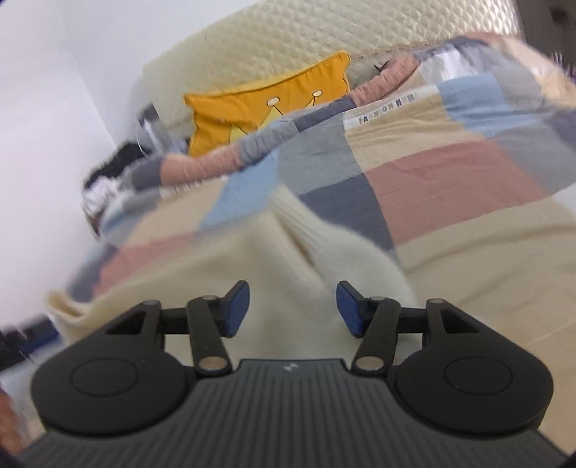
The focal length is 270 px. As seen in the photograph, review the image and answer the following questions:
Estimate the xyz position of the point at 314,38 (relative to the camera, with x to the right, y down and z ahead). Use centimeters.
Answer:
(8.1, -72.4, 85.5)

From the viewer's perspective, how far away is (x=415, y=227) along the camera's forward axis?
0.952 ft

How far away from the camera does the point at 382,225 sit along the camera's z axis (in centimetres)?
31.9

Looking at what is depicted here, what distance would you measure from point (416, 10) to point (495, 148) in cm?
83.2

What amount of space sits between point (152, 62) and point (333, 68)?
2.926 feet

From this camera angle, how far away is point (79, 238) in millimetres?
1027

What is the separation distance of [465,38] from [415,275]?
0.90 metres

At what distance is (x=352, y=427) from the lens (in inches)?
1.50

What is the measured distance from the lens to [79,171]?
3.569ft

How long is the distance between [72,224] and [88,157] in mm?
421

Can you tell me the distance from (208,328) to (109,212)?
0.92 m

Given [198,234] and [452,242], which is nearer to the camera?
[452,242]

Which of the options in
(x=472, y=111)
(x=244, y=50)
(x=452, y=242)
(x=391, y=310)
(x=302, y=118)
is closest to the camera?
(x=391, y=310)

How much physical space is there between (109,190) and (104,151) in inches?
18.48

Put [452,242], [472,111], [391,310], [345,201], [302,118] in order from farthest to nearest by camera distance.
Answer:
[302,118] > [472,111] > [345,201] > [452,242] > [391,310]

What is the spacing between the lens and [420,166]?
38.1 cm

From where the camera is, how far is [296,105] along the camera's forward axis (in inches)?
31.69

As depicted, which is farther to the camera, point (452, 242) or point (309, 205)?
point (309, 205)

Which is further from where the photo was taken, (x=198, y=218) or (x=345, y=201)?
(x=198, y=218)

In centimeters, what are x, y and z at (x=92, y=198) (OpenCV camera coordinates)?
(-96.8, -12.2, 100.9)

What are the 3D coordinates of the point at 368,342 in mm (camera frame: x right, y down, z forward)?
(21, 33, 67)

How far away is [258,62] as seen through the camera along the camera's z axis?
0.94 m

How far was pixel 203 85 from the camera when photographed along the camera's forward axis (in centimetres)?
101.4
